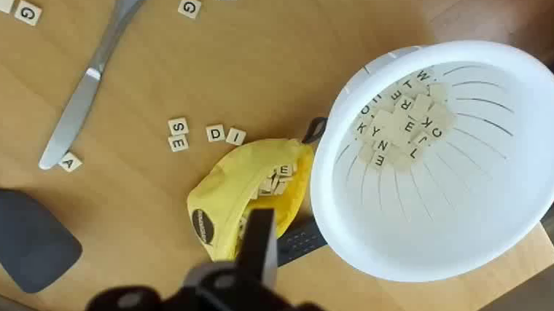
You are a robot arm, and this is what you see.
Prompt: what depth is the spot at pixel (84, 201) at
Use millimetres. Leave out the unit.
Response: 648

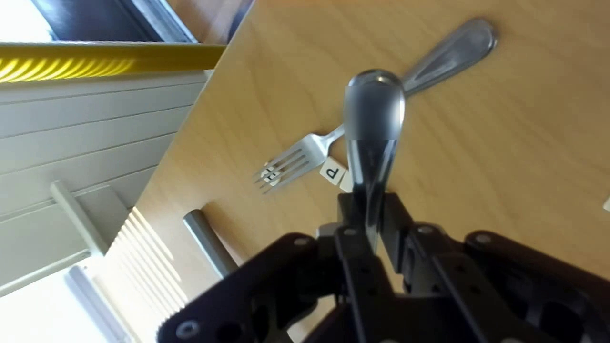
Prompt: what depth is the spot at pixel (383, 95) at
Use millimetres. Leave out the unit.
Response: 149

